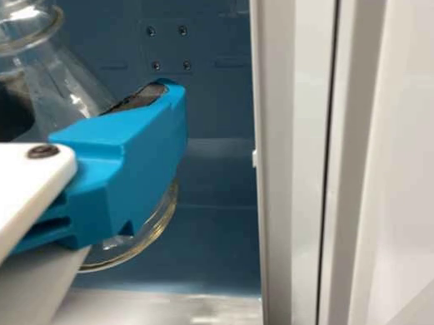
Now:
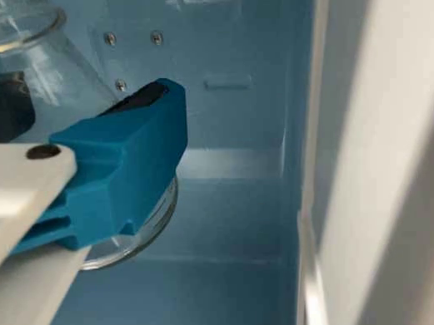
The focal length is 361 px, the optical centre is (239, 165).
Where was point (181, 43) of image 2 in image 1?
[199, 34]
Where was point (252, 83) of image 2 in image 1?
[250, 63]
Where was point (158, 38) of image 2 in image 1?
[184, 31]
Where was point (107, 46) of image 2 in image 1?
[148, 37]
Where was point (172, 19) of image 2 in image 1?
[194, 17]
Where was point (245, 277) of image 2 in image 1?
[246, 219]
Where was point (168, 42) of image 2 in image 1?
[191, 34]
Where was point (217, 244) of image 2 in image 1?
[225, 196]
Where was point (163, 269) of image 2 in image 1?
[183, 215]
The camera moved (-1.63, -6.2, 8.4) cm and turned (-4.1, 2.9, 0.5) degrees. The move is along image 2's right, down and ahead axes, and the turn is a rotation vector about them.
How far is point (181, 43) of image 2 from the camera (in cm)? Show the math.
In image 1: (199, 34)
Lens distortion: small
With the camera's turn undone = (199, 34) rotated by (4.1, -2.9, -0.5) degrees = (178, 3)
Shift in y = 3 - 43 = -40 px
Pixels from centre = 3 - 165 = -162 px
Depth = (focal length · move down - pixels from centre · move ahead) / shift = (361 · (-6.2) - (-162) · 8.4) / (-40) = (-2238.2 - (-1360.8)) / (-40) = -877.4 / (-40) = 21.9 cm
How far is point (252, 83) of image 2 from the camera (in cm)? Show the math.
In image 1: (250, 63)
Lens distortion: small
With the camera's turn undone = (250, 63) rotated by (4.1, -2.9, -0.5) degrees = (231, 34)
Shift in y = 34 - 83 = -49 px
Pixels from centre = 34 - 165 = -131 px
Depth = (focal length · move down - pixels from centre · move ahead) / shift = (361 · (-6.2) - (-131) · 8.4) / (-49) = (-2238.2 - (-1100.4)) / (-49) = -1137.8 / (-49) = 23.2 cm
